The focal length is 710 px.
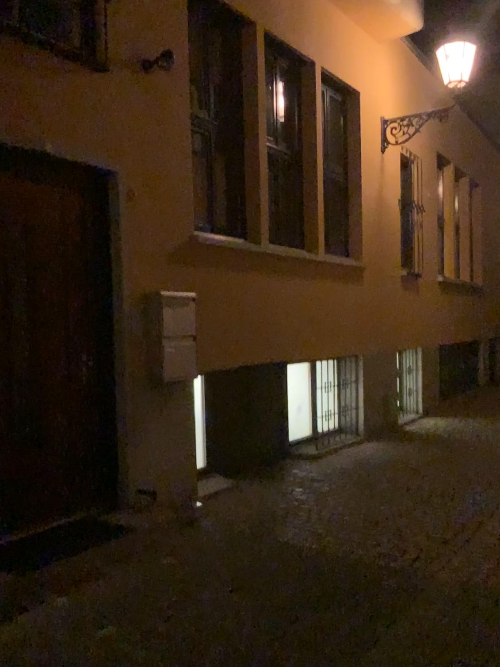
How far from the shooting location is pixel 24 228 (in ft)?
14.5

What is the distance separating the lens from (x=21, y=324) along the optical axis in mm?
4408

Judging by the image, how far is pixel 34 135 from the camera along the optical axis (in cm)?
435

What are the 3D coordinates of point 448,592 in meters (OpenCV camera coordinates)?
(1.07, 1.40, 3.75)

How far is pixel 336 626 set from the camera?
11.2 ft

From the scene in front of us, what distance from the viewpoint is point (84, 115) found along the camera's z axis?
469cm

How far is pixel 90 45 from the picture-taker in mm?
4691

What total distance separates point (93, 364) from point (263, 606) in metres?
2.09

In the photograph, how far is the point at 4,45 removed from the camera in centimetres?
412

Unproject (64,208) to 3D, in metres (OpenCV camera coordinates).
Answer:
(-1.21, -0.82, 4.67)

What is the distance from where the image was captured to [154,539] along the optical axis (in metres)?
4.48

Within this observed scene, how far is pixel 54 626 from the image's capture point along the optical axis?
10.8 feet

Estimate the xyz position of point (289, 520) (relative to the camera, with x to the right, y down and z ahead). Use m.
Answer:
(0.28, 1.31, 4.92)

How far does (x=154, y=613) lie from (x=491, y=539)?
233 cm
